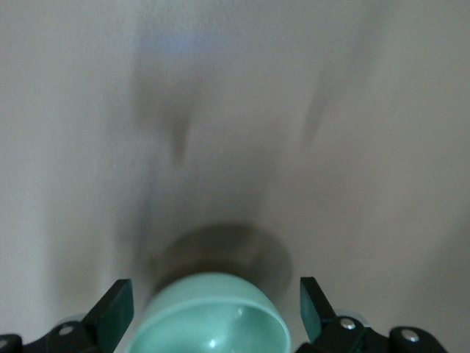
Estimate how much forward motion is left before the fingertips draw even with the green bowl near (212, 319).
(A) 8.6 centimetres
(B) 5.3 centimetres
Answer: A
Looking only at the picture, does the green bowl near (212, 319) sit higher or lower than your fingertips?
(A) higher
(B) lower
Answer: B
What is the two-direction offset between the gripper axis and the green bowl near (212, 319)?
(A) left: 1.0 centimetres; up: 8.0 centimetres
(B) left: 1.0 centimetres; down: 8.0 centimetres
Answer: B
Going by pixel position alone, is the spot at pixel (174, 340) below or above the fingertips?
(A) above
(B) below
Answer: B
